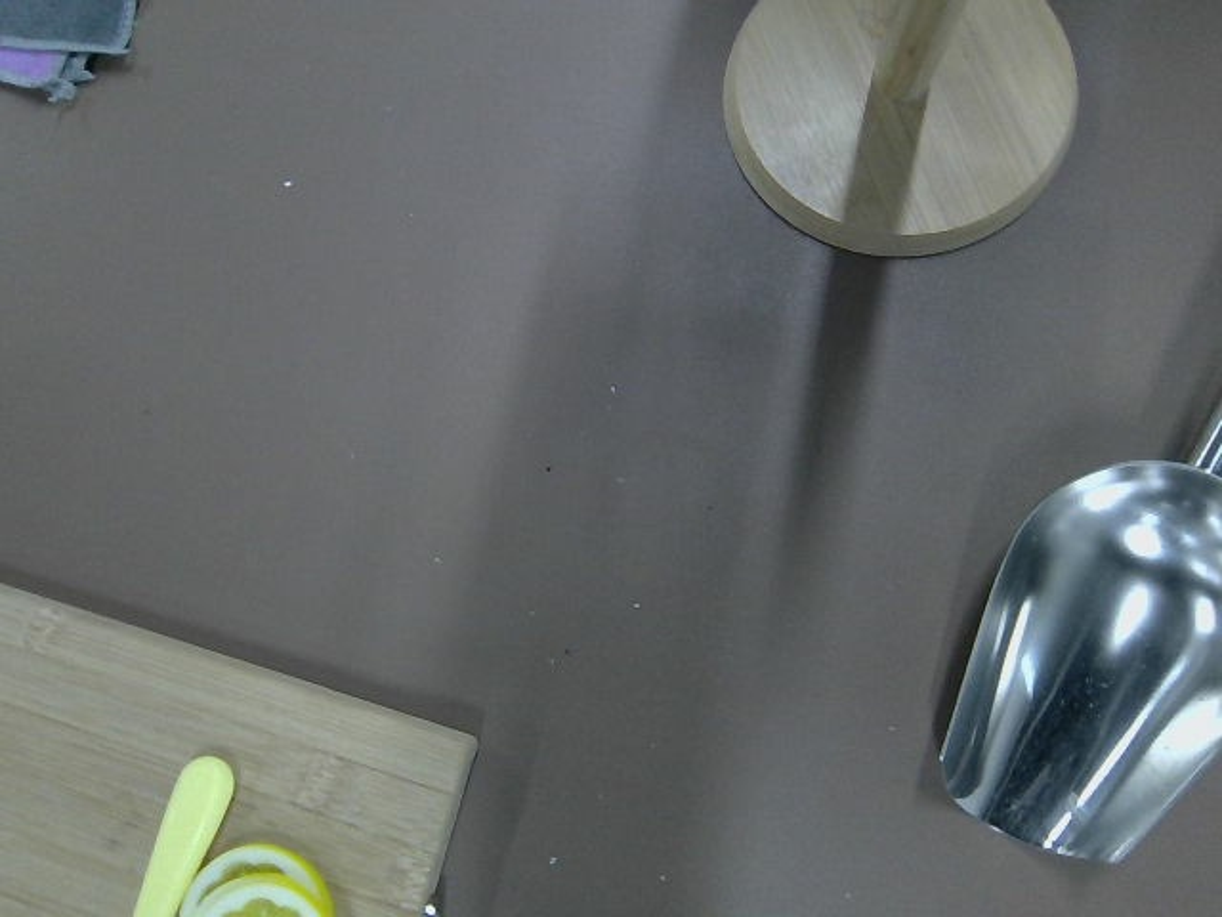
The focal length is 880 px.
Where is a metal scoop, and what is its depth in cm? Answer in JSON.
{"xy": [1089, 660], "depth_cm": 31.3}
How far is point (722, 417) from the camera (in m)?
0.375
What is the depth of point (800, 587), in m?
0.359
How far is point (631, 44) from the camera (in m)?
0.414
